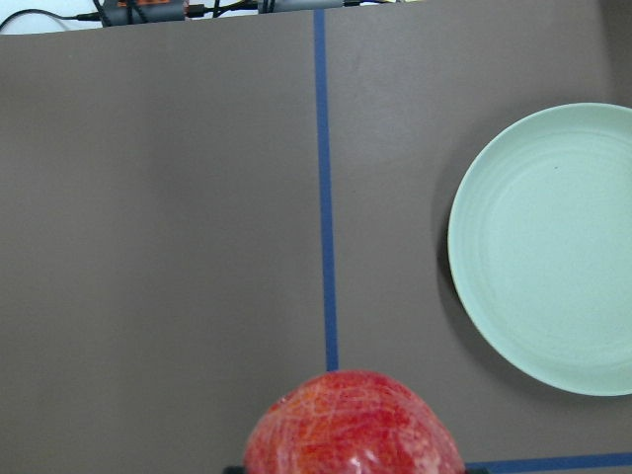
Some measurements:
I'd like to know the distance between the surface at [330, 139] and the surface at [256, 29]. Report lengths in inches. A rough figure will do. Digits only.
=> 5
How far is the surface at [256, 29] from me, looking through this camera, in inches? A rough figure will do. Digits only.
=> 16
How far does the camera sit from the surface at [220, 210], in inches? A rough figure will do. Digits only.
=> 16
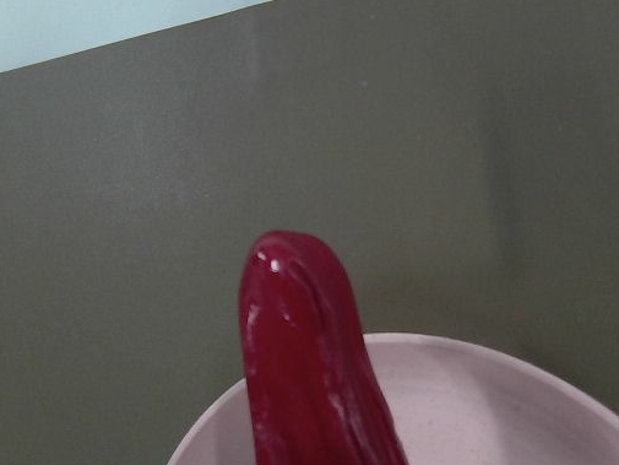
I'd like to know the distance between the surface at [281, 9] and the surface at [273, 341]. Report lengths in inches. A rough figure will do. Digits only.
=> 7
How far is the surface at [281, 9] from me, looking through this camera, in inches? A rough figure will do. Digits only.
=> 10
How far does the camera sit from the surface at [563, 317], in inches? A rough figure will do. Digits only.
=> 8
